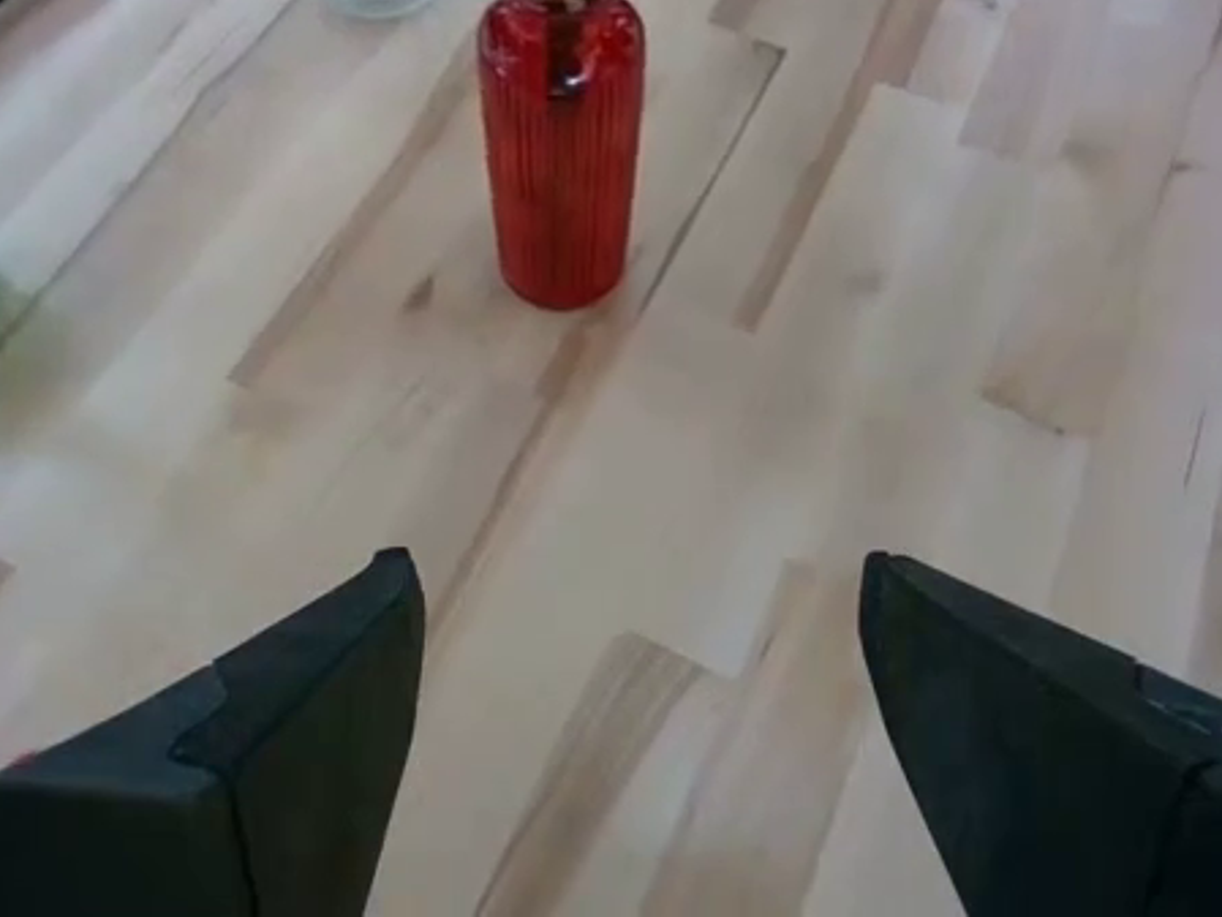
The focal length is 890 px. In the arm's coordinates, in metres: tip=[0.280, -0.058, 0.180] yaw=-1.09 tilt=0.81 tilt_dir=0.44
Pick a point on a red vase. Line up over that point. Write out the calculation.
Red vase: at (562, 50)
Where the gripper would land: (577, 763)
Gap right in the picture ≈ -0.009 m
Gap up in the picture ≈ 0.180 m
Picture right, in the arm's axes = (cos(yaw), sin(yaw)) = (cos(-1.09), sin(-1.09)) = (0.462, -0.887)
Picture up, in the arm's axes = (-sin(yaw), cos(yaw)) = (0.887, 0.462)
Move = gap right × picture right + gap up × picture up = -0.009 × (0.462, -0.887) + 0.180 × (0.887, 0.462) = (0.156, 0.091) m
Goal = tip + move = (0.280, -0.058) + (0.156, 0.091) = (0.436, 0.033) m
Distance to move = √(0.156² + 0.091²) = 0.181 m
Lined up to begin with (within 0.02 m)? 0.181 ≥ 0.02, so no
